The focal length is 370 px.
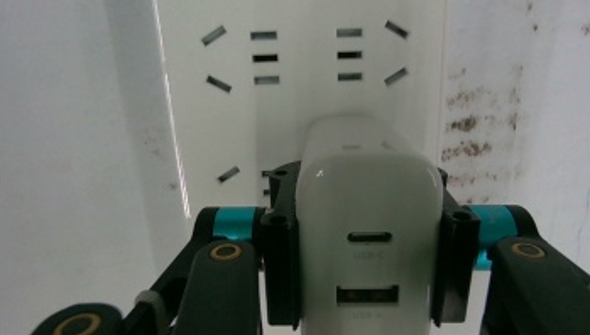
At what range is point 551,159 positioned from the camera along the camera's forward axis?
0.496 feet

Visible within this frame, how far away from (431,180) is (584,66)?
0.119 metres

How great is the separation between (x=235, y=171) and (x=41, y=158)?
8.2 cm

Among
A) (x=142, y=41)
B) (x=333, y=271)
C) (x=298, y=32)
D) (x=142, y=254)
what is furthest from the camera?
(x=142, y=254)

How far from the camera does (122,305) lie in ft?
0.536

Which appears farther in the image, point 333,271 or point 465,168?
point 465,168

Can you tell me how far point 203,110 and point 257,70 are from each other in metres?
0.021

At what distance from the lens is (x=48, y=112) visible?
140 mm

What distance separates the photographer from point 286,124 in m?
0.115

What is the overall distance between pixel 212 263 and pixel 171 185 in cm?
8.8

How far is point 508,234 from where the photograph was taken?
80mm

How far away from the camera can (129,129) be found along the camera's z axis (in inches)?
5.63

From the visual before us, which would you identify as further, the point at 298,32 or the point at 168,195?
the point at 168,195

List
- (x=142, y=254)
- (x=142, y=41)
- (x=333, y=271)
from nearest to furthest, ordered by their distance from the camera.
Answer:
1. (x=333, y=271)
2. (x=142, y=41)
3. (x=142, y=254)

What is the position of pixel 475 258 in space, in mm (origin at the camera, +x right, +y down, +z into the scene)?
(39, 20, 77)

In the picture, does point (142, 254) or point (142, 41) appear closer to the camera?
point (142, 41)

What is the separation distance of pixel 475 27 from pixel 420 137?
0.055m

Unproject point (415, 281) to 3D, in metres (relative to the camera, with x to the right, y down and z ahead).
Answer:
(0.027, 0.025, 0.079)

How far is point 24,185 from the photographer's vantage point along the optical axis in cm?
14.8

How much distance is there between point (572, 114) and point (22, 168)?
0.725 feet

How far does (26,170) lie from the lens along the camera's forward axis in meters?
0.146

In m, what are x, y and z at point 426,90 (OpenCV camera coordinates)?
(0.042, -0.024, 0.113)

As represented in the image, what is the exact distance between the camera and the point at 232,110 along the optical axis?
0.373 feet
